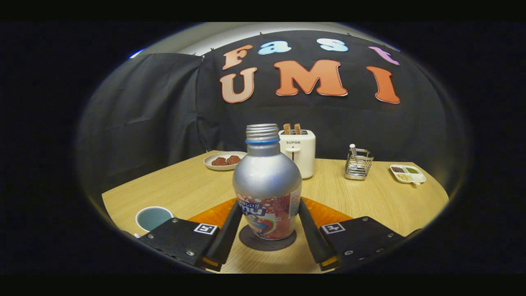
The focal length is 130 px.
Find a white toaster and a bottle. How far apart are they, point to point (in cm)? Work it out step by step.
White toaster: at (296, 144), depth ≈ 38.4 cm
Bottle: at (267, 176), depth ≈ 10.4 cm
Gap across the image ≈ 10.0 cm
Depth gap = 38.4 - 10.4 = 28.0 cm
Distance = √(gap across the image² + depth gap²) = √(10.0² + 28.0²) = 29.7 cm
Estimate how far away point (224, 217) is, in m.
0.104
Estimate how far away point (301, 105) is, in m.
0.646
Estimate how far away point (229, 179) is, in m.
0.441
